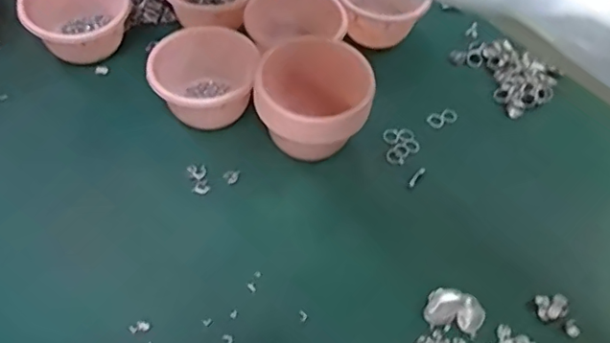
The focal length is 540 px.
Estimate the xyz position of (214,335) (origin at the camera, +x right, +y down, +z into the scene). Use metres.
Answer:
(-0.102, 0.185, 0.613)

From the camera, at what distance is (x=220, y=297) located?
638 millimetres

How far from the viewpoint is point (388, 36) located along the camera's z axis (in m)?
0.856

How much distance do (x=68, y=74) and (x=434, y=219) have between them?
580 mm

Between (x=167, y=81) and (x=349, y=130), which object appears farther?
(x=167, y=81)

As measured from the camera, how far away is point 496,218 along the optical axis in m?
0.725

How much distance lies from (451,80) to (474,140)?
0.119 metres

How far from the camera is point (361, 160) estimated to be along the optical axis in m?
0.768

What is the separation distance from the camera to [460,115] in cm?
82.3

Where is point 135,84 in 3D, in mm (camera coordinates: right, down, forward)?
(-258, -132, 829)

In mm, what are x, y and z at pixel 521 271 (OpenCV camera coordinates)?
(271, 125, 681)

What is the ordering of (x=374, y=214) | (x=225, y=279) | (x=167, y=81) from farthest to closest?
1. (x=167, y=81)
2. (x=374, y=214)
3. (x=225, y=279)

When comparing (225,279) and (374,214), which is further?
(374,214)

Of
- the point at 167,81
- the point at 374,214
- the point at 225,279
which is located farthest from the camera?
the point at 167,81

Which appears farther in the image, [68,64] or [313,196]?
[68,64]

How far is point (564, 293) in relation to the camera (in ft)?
2.168

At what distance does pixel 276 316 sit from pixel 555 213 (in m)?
0.401

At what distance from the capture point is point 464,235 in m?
0.707

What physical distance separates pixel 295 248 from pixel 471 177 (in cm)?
27.1

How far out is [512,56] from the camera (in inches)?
34.64

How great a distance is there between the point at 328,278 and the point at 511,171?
0.312 metres

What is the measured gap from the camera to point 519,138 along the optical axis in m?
0.804

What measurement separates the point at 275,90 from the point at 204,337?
335 mm
